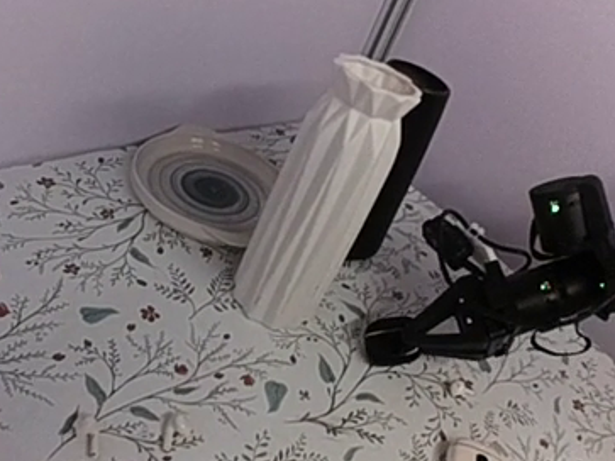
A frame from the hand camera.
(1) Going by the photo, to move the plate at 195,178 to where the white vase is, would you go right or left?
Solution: right
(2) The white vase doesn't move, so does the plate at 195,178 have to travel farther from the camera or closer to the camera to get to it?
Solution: closer
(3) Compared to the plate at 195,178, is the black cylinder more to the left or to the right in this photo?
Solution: right
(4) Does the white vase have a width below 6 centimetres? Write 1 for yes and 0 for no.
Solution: 0
